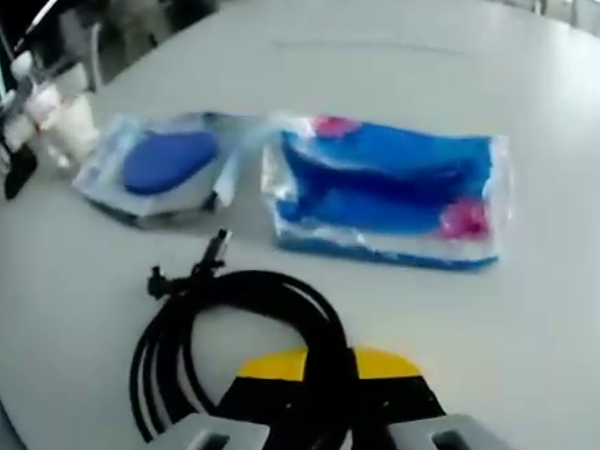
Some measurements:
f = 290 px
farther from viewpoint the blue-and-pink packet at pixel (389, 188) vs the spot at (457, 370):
The blue-and-pink packet at pixel (389, 188)
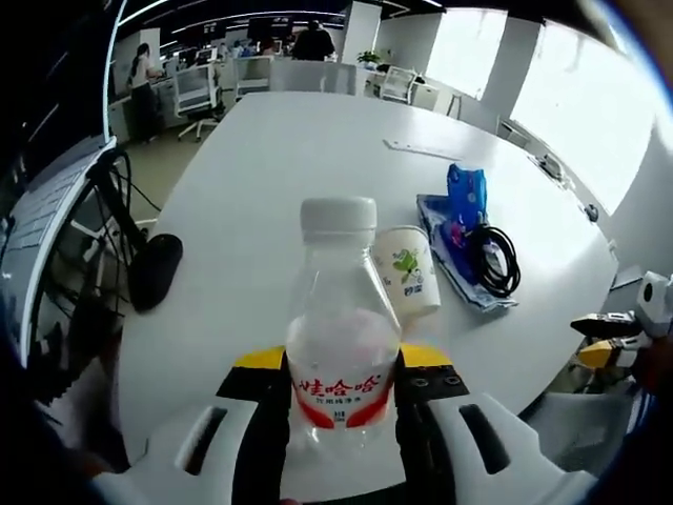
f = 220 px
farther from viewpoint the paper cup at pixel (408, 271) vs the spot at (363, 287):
The paper cup at pixel (408, 271)
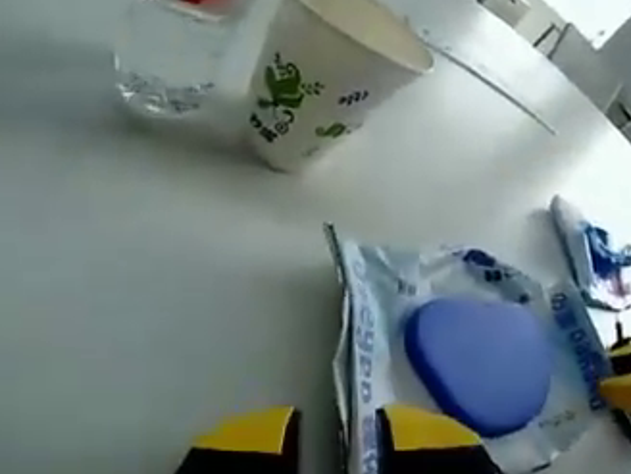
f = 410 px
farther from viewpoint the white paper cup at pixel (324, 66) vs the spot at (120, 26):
The spot at (120, 26)
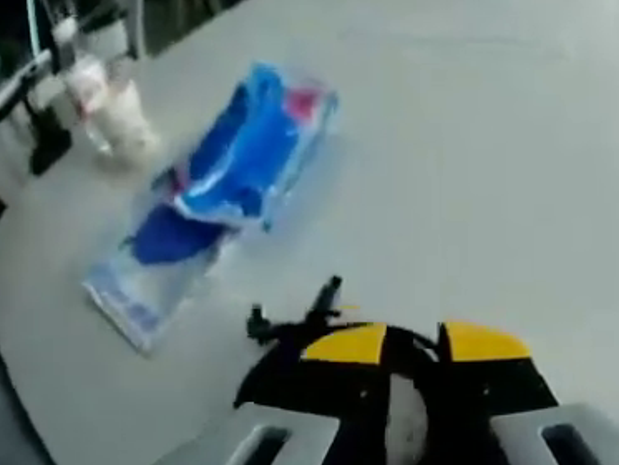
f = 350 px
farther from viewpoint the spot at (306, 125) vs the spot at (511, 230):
The spot at (306, 125)
